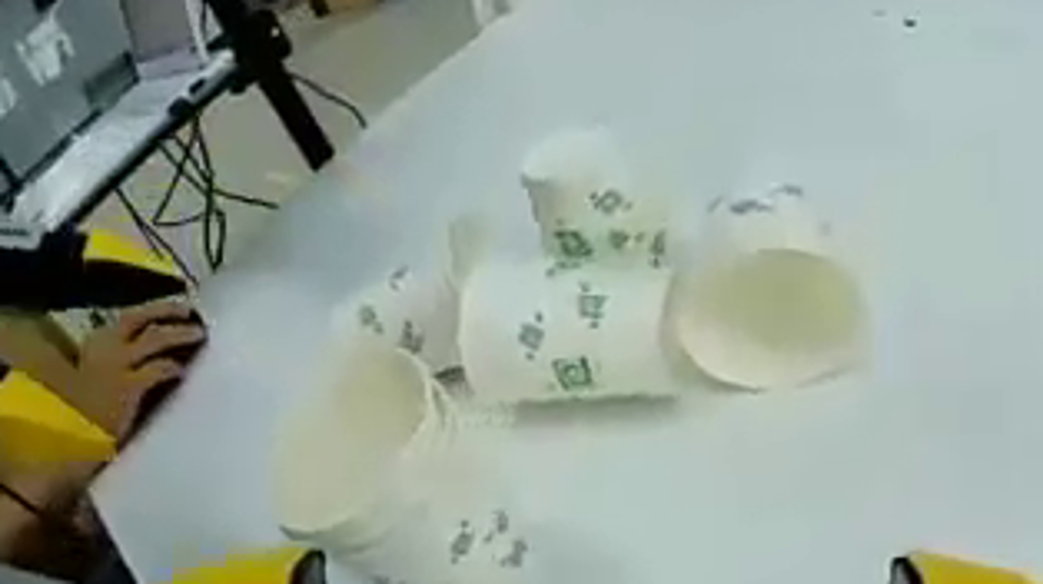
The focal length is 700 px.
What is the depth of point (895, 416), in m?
0.252
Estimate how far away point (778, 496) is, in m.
0.244
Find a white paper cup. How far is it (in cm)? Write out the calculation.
Location: (592, 217)
Edges: (529, 197), (659, 197)
Size in pixels = 659 - 529 = 130 px
Real size: about 6.2 cm
Depth = focal length * real size / size in pixels = 700 * 6.2 / 130 = 33.4 cm
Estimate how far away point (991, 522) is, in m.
0.201
